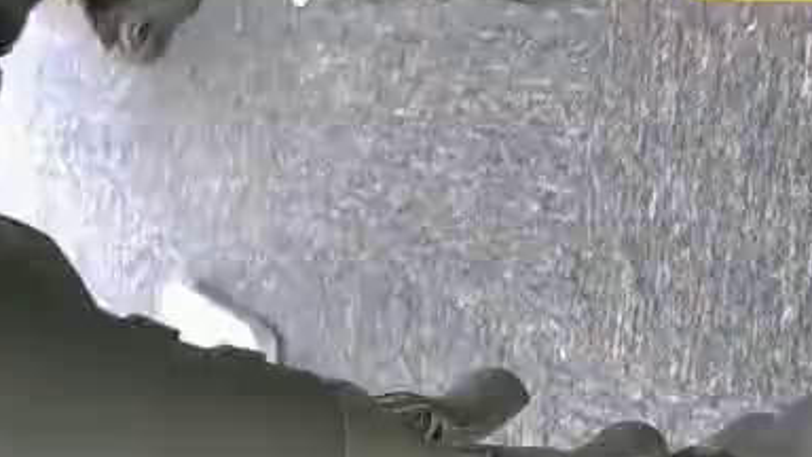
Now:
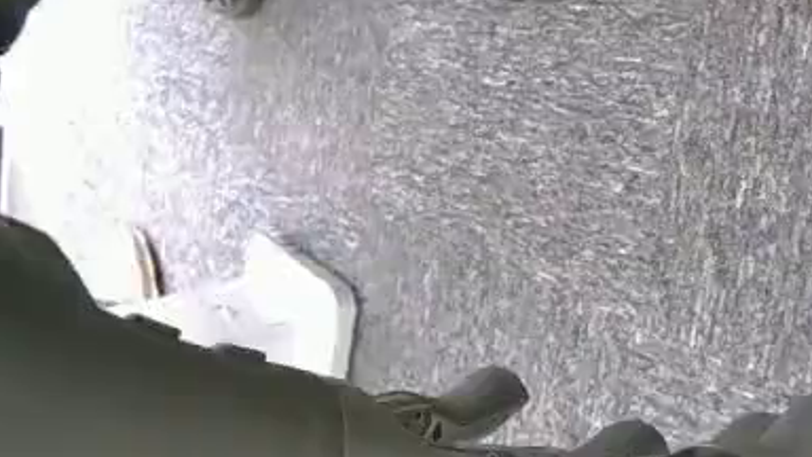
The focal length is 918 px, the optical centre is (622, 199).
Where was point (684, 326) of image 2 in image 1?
[606, 338]
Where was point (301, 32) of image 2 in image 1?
[207, 75]
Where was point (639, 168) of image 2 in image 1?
[554, 186]
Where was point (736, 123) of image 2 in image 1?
[645, 137]
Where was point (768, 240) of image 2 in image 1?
[682, 247]
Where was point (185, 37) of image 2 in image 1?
[84, 87]
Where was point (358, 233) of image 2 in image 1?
[276, 273]
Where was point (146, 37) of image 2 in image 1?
[45, 90]
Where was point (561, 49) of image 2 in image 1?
[471, 76]
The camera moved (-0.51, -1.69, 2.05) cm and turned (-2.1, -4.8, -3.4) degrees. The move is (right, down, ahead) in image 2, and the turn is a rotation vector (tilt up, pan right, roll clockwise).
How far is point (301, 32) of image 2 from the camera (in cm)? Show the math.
Match in image 1: (207, 75)
Lens distortion: small
With the camera's turn undone = (207, 75) rotated by (2.1, 4.8, 3.4) degrees = (303, 24)
Parallax in y = 24 - 32 = -8 px, too small to triangulate
Depth ≈ 127.8 cm
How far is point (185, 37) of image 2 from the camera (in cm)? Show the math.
Match in image 1: (84, 87)
Lens distortion: small
With the camera's turn undone = (84, 87) rotated by (2.1, 4.8, 3.4) degrees = (188, 30)
Parallax in y = 30 - 37 = -7 px, too small to triangulate
Depth ≈ 157.7 cm
